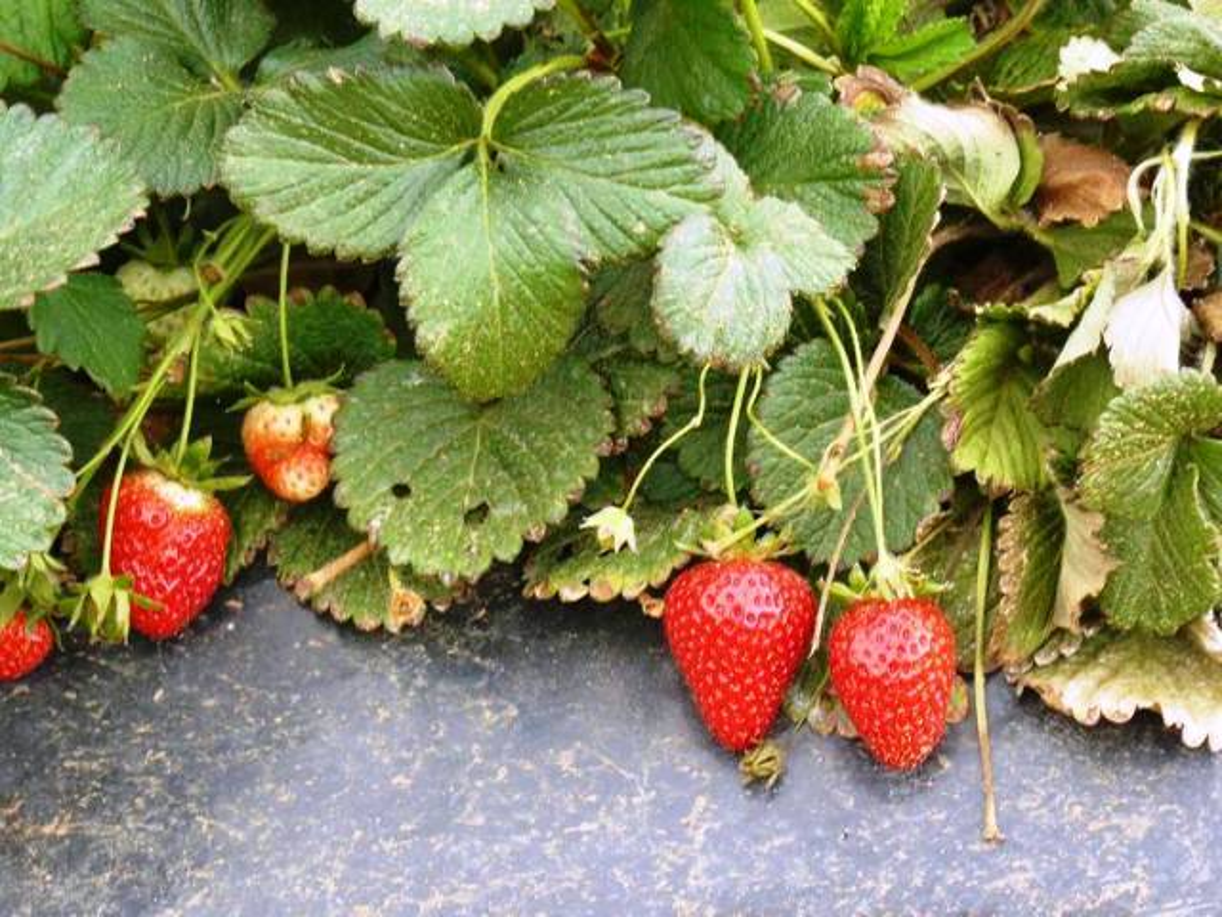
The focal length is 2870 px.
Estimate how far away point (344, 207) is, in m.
0.63
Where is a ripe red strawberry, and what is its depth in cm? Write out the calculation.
Position in the image: (739, 642)
Opposite edges: (736, 749), (741, 560)
Size in pixels = sqrt((741 - 736)^2 + (749 - 560)^2) = 189 px
Actual size: about 4.1 cm
Depth = focal length * actual size / size in pixels = 2870 * 4.1 / 189 = 62.3 cm
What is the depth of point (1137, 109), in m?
0.67
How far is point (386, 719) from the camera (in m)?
0.66
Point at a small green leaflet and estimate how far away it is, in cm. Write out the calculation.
Position in the image: (464, 463)
Opposite edges: (338, 486), (608, 436)
Size in pixels = sqrt((608 - 338)^2 + (486 - 436)^2) = 275 px
Actual size: about 6.4 cm
Depth = focal length * actual size / size in pixels = 2870 * 6.4 / 275 = 66.8 cm
